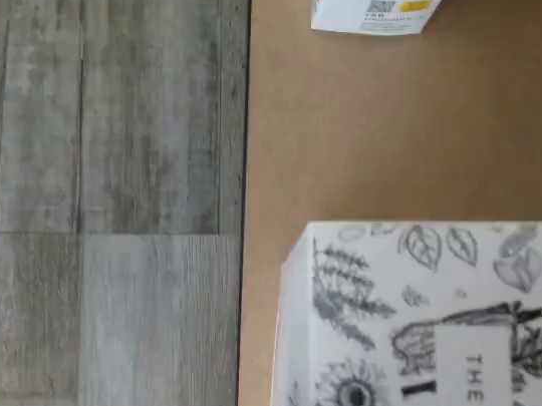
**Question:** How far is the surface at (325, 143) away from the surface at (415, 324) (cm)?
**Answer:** 20.2 centimeters

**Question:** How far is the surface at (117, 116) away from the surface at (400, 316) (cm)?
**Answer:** 30.5 centimeters

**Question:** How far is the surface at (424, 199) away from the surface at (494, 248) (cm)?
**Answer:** 19.2 centimeters

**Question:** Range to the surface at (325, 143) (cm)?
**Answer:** 31.3 centimeters

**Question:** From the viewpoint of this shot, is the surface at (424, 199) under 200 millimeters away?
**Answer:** no

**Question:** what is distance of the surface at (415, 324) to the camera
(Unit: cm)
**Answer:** 11.8 centimeters

